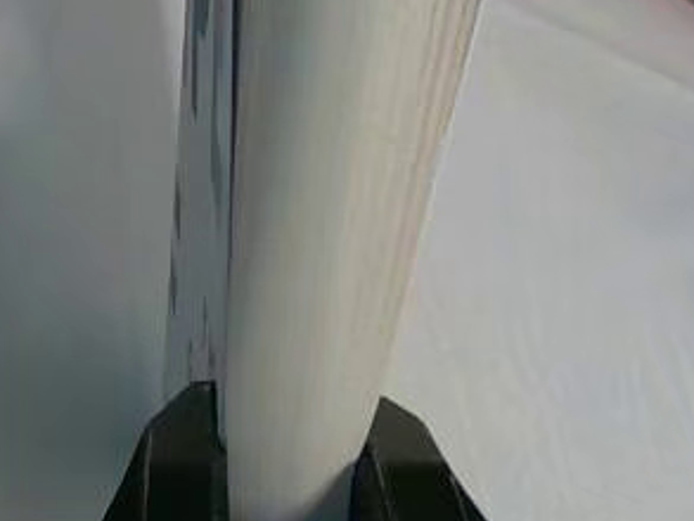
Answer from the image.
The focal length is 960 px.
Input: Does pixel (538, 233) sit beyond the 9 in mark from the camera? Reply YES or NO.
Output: YES
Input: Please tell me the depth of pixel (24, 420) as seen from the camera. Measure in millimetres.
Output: 240 mm
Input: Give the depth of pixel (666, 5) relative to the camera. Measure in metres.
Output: 0.52 m
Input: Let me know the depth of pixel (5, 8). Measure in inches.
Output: 11 in
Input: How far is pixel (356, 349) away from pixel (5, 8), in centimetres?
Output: 25 cm
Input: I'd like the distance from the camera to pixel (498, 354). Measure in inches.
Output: 14 in
